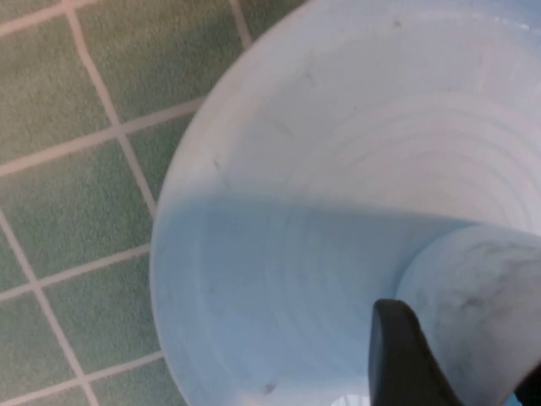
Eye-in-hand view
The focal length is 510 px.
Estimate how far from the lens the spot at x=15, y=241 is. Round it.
~20cm

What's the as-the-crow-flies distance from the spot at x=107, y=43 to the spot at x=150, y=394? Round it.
~14cm

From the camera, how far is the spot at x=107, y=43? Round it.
~19cm

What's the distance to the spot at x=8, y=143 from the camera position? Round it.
~19cm

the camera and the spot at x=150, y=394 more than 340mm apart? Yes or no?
no

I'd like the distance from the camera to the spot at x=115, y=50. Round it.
~19cm

